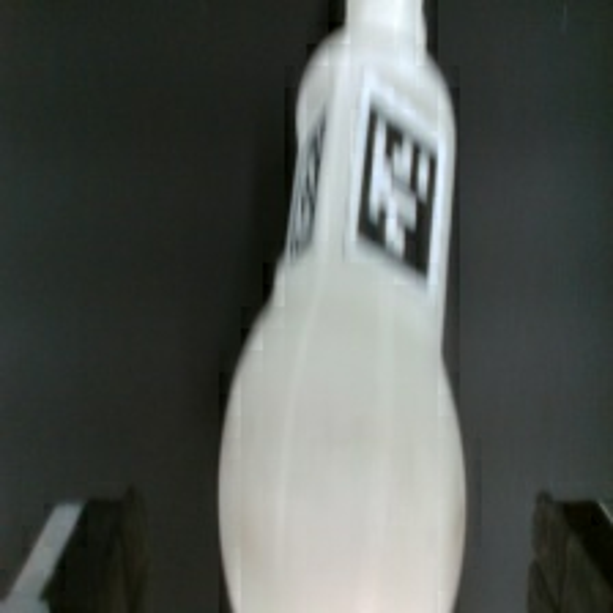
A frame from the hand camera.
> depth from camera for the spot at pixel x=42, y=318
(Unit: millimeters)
144
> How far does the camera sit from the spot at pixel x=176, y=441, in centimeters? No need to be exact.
14
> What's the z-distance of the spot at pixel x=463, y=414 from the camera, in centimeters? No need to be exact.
14
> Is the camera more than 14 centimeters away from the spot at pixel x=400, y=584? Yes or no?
no
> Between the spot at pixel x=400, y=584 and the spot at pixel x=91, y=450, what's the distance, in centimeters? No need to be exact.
10
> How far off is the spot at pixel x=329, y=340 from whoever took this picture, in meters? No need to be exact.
0.09
